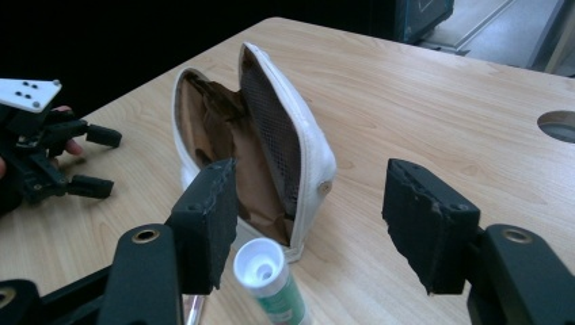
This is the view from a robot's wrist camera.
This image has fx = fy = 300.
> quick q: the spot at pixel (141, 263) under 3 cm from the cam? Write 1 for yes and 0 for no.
0
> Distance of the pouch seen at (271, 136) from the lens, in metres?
The pouch seen at (271, 136) sits 0.263 m from the camera.
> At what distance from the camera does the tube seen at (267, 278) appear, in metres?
The distance between the lens and the tube seen at (267, 278) is 0.140 m.
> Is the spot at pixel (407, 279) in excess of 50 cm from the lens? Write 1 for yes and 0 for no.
0
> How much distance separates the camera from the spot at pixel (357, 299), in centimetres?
The distance from the camera to the spot at pixel (357, 299) is 21.2 cm.
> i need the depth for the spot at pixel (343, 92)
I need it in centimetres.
The depth of the spot at pixel (343, 92) is 39.1 cm.
